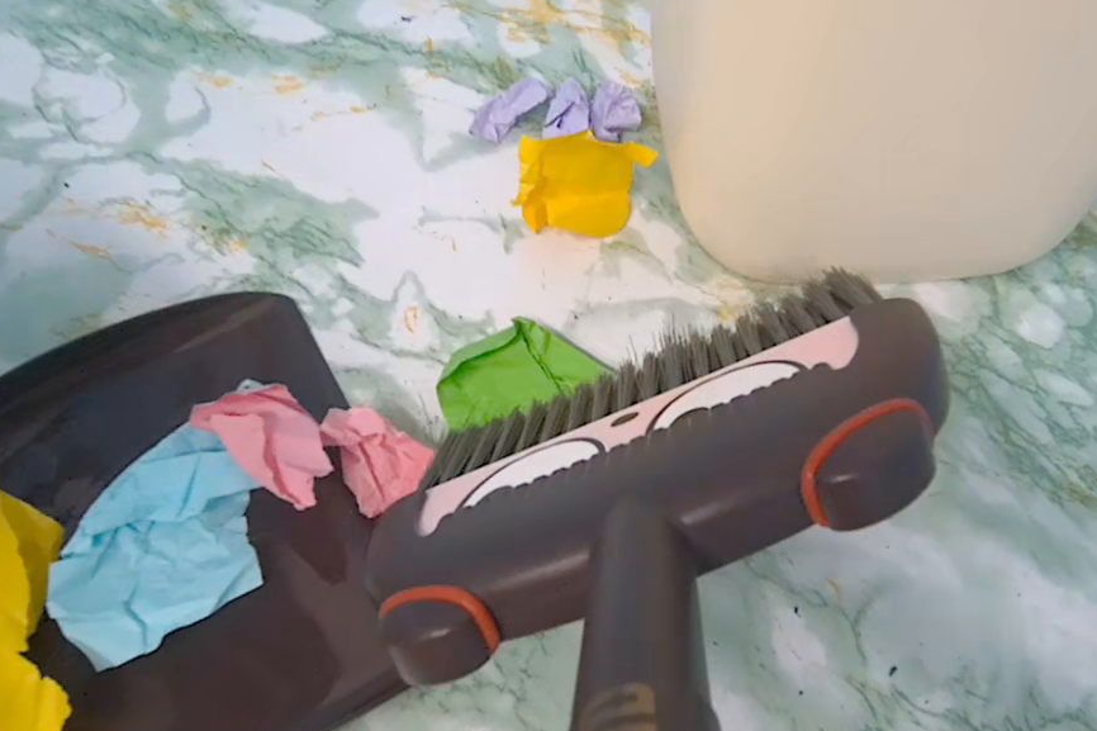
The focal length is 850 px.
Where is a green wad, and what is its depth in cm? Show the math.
Pixel: (506, 370)
Edge pixels: (440, 401), (571, 343)
Size in pixels = √((571 - 440)² + (401 - 343)²) = 143 px
Real size ≈ 5.4 cm
Depth = focal length × real size / size in pixels = 850 × 5.4 / 143 = 32.1 cm
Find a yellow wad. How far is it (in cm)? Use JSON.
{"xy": [575, 186], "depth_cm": 34.9}
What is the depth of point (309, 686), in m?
0.260
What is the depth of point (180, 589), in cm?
26.6
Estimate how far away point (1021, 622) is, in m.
0.293
